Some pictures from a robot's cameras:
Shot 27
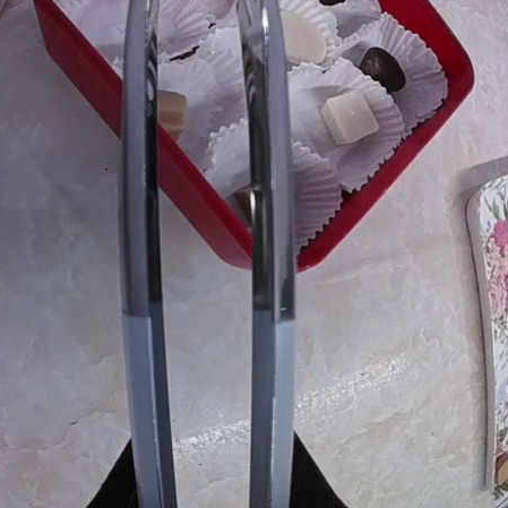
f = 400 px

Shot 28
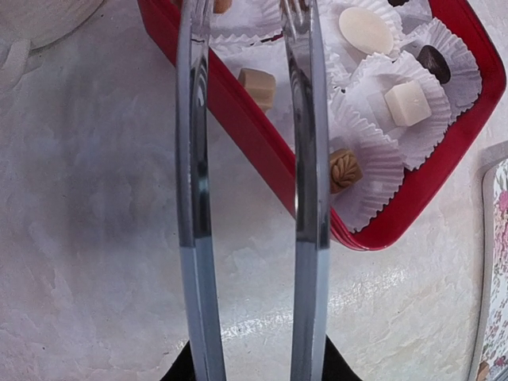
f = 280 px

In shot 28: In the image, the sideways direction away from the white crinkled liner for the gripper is left.
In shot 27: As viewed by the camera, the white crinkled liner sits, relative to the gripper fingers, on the right.
